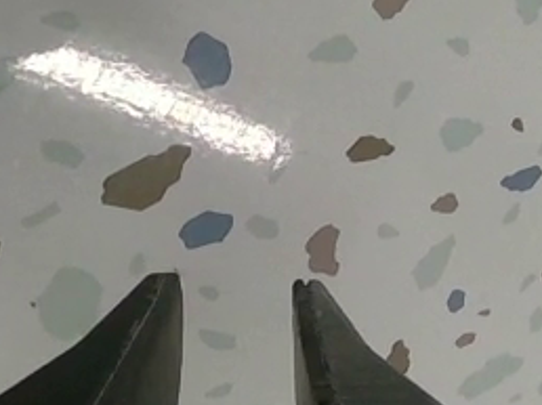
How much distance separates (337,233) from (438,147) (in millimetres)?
41

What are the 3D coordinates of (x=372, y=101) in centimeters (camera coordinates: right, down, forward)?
(2.9, -2.9, 23.5)

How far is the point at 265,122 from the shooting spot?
226mm

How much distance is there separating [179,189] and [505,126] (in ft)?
0.348

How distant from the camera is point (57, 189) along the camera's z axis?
0.214 metres

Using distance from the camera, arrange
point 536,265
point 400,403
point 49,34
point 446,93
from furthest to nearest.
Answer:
point 536,265
point 446,93
point 49,34
point 400,403

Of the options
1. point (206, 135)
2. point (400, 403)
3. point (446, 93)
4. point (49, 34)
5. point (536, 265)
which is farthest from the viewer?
point (536, 265)

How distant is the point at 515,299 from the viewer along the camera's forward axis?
300mm

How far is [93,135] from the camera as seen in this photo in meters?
0.210

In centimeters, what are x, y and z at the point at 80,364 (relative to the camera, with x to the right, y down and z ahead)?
(-2.3, 1.9, 10.0)

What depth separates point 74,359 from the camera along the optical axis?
102 millimetres

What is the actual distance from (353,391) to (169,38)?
133 mm

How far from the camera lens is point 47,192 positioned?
0.213 metres

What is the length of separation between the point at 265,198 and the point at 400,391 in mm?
148

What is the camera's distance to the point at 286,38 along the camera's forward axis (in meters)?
0.215

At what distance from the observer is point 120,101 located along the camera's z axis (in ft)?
0.683

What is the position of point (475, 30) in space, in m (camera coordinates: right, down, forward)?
(0.060, -0.050, 0.235)

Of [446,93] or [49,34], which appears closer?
[49,34]

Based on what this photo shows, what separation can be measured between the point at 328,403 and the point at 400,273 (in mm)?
188

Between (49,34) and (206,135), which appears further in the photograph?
(206,135)

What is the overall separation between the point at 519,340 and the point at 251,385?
108 mm

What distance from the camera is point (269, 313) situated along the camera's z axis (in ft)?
0.857

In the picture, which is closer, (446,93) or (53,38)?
(53,38)
